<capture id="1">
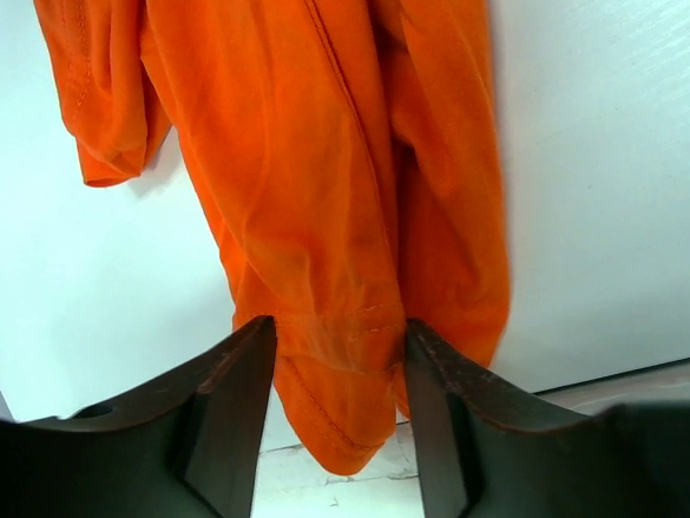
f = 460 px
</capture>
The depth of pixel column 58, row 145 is 0.322m.
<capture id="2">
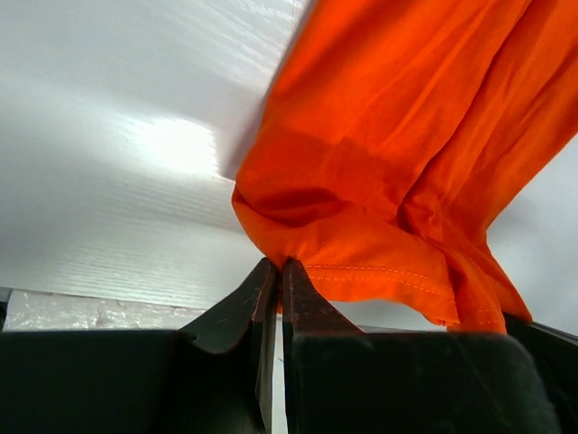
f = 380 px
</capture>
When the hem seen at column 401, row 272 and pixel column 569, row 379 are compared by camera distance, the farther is pixel column 569, row 379.
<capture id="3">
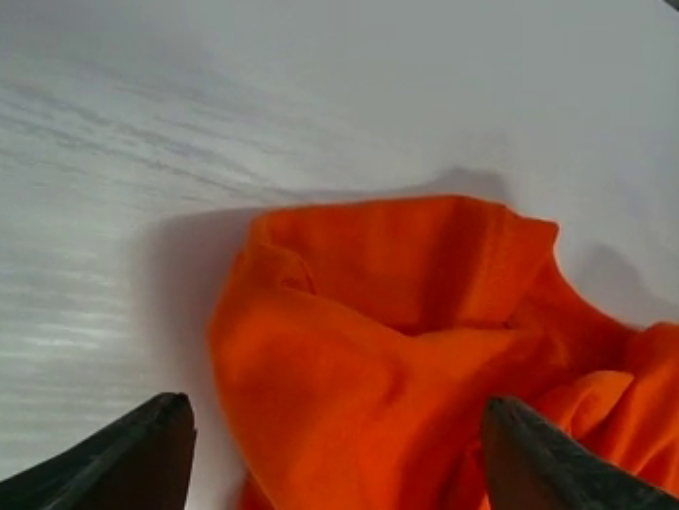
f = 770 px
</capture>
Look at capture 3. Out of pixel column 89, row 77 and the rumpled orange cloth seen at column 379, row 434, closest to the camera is pixel column 89, row 77.
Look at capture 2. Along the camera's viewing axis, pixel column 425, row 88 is 0.195m out.
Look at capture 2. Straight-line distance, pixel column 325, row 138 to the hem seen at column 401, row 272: 0.077m.
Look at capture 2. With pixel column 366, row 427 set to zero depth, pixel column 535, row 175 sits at 0.222m.
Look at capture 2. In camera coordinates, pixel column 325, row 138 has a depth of 0.193m.
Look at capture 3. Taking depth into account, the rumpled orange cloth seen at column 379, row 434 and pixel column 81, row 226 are 0.099m apart.
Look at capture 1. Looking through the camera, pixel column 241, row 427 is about 0.106m away.
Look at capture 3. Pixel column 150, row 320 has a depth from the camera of 0.176m.
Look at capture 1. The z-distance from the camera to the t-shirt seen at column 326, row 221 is 0.146m.
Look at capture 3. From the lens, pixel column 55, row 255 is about 0.161m away.
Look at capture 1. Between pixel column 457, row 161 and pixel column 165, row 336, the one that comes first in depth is pixel column 457, row 161.
